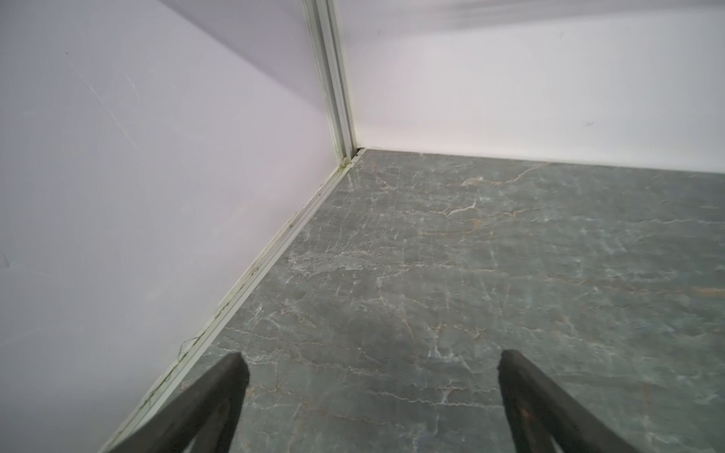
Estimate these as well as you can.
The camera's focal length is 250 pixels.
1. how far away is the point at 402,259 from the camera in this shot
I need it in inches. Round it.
11 inches
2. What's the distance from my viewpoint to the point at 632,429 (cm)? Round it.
16 centimeters
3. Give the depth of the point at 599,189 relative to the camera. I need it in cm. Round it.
33 centimeters
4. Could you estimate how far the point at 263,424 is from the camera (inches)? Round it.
8 inches
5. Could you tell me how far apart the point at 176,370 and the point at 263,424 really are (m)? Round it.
0.12 meters
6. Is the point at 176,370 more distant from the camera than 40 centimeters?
nope
